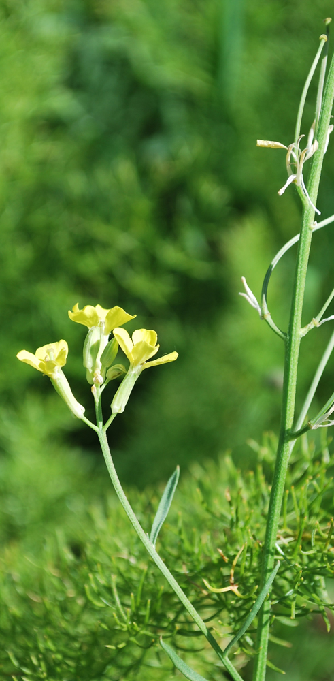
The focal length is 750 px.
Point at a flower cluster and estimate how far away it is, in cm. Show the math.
Location: (99, 355)
Endpoints: (19, 359), (175, 352)
Apparent span = √((175 - 19)² + (359 - 352)²) = 156 px
Real span ≈ 2.7 cm
Depth = focal length · real span / apparent span = 750 · 2.7 / 156 = 13.0 cm
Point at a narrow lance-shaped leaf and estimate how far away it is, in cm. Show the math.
Location: (164, 505)
Endpoints: (152, 543), (178, 466)
Apparent span = √((178 - 152)² + (543 - 466)²) = 81 px
Real span ≈ 1.5 cm
Depth = focal length · real span / apparent span = 750 · 1.5 / 81 = 13.9 cm
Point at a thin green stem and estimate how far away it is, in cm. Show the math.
Location: (305, 90)
Endpoints: (294, 146), (323, 35)
Apparent span = √((323 - 294)² + (146 - 35)²) = 115 px
Real span ≈ 2.0 cm
Depth = focal length · real span / apparent span = 750 · 2.0 / 115 = 13.0 cm
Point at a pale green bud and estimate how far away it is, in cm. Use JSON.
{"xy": [91, 351], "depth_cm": 13.2}
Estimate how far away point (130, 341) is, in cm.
12.8
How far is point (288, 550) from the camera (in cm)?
16.1
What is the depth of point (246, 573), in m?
0.16
